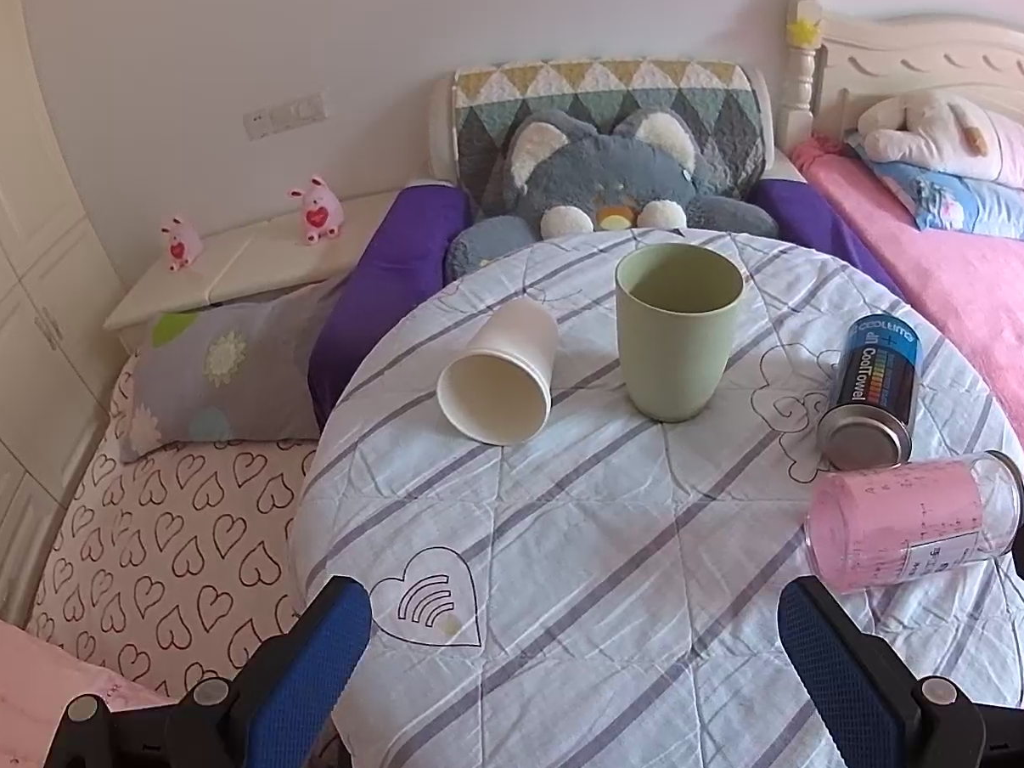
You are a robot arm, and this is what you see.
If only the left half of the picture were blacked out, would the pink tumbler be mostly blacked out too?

No

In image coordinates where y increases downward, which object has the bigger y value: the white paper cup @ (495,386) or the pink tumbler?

The pink tumbler

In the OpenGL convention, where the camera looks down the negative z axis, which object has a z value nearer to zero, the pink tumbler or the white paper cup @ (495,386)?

The pink tumbler

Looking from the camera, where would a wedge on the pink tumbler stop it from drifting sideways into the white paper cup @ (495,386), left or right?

Left

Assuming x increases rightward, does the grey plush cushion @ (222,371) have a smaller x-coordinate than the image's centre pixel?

Yes

